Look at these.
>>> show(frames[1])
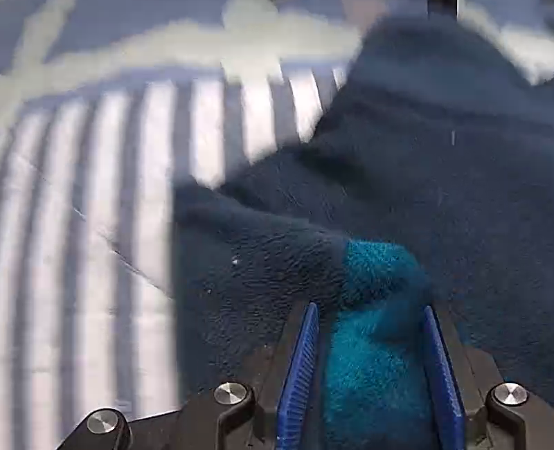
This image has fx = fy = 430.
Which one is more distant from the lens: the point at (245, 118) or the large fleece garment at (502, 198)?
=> point at (245, 118)
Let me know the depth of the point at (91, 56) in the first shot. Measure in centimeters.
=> 21.4
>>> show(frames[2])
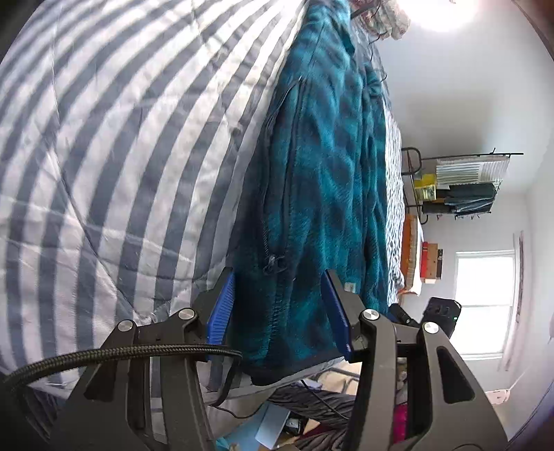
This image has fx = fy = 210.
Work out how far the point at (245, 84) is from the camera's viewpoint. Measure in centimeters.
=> 14.2
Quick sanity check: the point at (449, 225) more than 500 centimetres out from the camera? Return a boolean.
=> False
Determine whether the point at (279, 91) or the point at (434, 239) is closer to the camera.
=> point at (279, 91)
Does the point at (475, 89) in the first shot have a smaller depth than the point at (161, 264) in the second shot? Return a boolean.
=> False
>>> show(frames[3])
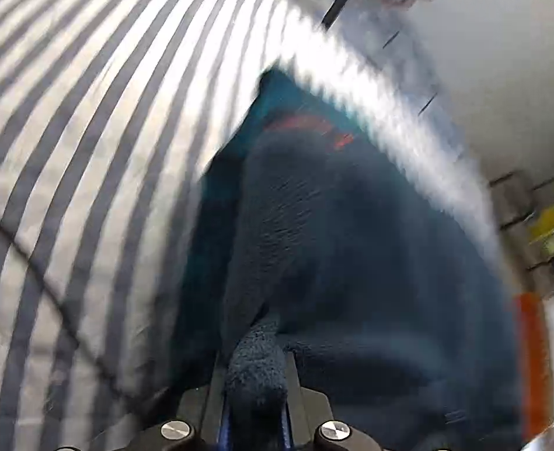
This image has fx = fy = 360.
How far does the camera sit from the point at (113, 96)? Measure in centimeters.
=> 19.3
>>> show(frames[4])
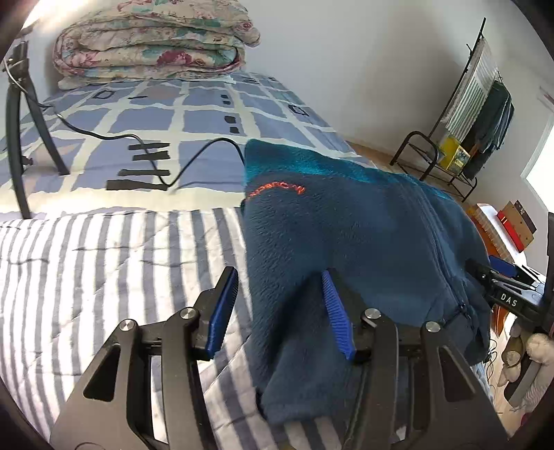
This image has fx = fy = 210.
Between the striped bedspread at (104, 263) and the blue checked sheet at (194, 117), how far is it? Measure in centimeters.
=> 34.1
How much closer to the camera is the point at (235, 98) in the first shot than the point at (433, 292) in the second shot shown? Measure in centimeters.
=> 248.7
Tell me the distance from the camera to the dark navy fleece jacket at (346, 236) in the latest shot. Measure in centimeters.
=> 13.8
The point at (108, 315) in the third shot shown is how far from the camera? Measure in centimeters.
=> 15.0
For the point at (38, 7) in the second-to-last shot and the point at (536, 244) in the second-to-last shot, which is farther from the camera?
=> point at (536, 244) in the second-to-last shot
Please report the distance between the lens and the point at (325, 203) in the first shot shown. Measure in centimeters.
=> 14.2
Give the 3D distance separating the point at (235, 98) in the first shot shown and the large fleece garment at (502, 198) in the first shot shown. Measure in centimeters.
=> 12.4
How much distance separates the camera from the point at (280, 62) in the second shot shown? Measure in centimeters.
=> 17.2
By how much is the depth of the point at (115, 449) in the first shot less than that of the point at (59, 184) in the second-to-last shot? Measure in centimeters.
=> 8.5
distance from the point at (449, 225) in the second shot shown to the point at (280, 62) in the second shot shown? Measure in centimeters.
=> 383.4
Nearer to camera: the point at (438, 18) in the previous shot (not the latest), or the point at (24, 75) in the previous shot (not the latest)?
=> point at (24, 75) in the previous shot (not the latest)
